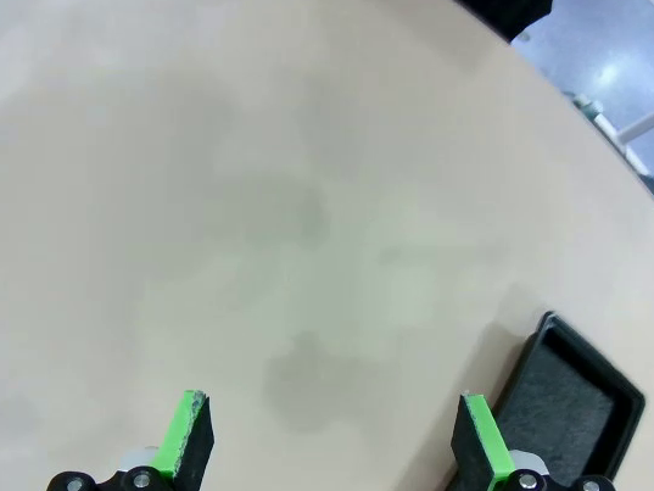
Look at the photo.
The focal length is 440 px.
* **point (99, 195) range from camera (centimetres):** 26.1
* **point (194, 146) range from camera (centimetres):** 27.9
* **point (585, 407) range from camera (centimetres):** 28.0
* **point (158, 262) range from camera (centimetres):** 25.9
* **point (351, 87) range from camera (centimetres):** 31.1
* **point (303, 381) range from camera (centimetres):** 26.0
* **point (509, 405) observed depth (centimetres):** 26.2
